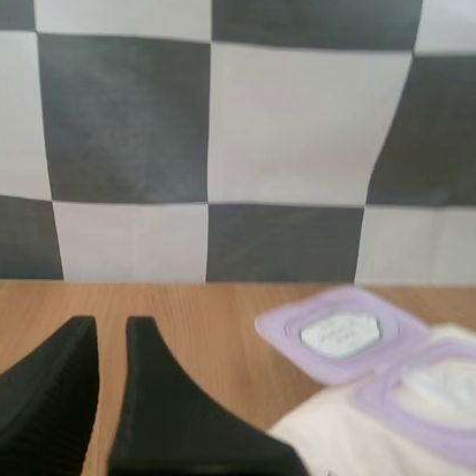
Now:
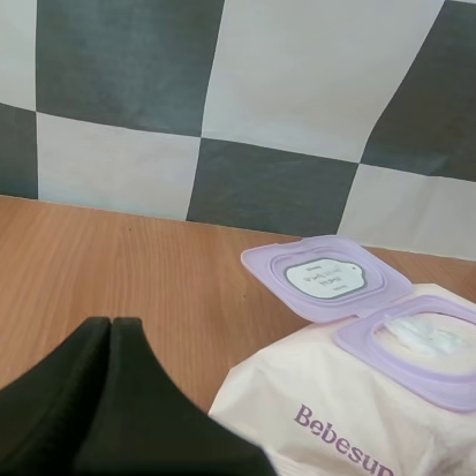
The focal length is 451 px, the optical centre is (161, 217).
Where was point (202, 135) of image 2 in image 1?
[208, 201]
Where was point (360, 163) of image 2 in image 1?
[365, 205]
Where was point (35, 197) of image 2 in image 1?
[60, 278]
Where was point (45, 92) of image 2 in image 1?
[58, 182]
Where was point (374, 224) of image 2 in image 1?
[391, 262]
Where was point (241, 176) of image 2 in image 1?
[252, 234]
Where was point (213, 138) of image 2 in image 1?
[220, 202]
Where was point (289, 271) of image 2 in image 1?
[304, 332]
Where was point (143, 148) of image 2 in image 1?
[155, 220]
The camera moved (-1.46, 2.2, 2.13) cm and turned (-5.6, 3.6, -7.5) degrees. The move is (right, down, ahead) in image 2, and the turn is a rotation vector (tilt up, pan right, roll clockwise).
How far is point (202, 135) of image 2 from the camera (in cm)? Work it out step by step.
In image 1: (208, 201)
Lens distortion: small
With the camera's turn undone = (208, 201) rotated by (5.6, -3.6, 7.5) degrees = (184, 161)
Shift in y = 161 - 135 = 26 px
Pixels from centre = 161 - 217 = -56 px
Depth = (focal length · move down - pixels from centre · move ahead) / shift = (451 · 2.2 - (-56) · 2.13) / 26 = (992.2 - (-119.28)) / 26 = 1111.48 / 26 = 42.7 cm
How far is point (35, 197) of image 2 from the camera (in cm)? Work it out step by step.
In image 1: (60, 278)
Lens distortion: small
With the camera's turn undone = (60, 278) rotated by (5.6, -3.6, 7.5) degrees = (26, 219)
Shift in y = 219 - 197 = 22 px
Pixels from centre = 219 - 217 = 2 px
Depth = (focal length · move down - pixels from centre · move ahead) / shift = (451 · 2.2 - 2 · 2.13) / 22 = (992.2 - 4.26) / 22 = 987.94 / 22 = 44.9 cm
